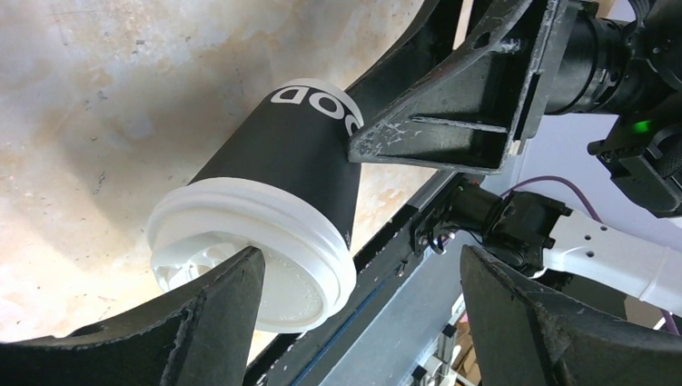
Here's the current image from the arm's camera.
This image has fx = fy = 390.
Measured from the camera, is the point at (296,130) farther than the point at (586,381)? Reply YES or NO. YES
How far does the camera sit from the point at (183,179)? 22.2 cm
How do the point at (659,301) and the point at (234,208) compare, which is closer to the camera? The point at (234,208)
How far into the scene is the point at (461,63), counting from the camera? 17.5 cm
